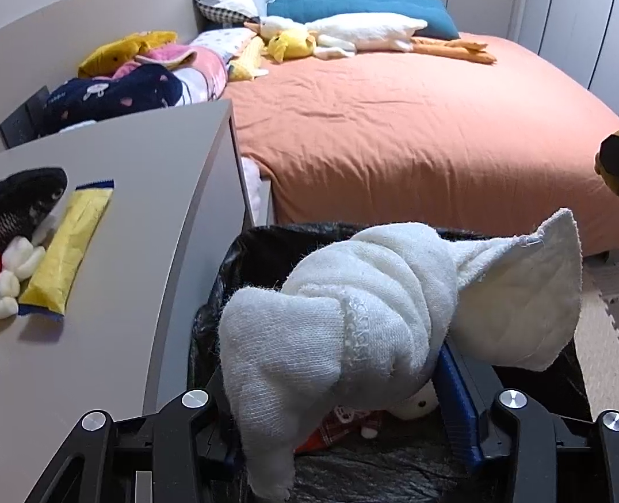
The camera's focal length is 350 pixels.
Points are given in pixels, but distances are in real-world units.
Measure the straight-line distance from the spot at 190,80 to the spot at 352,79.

about 60.8 cm

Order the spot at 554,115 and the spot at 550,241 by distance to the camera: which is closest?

the spot at 550,241

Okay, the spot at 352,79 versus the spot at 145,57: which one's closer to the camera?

the spot at 145,57

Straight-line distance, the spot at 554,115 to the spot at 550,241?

about 125.9 cm

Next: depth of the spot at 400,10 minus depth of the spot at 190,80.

about 68.1 cm

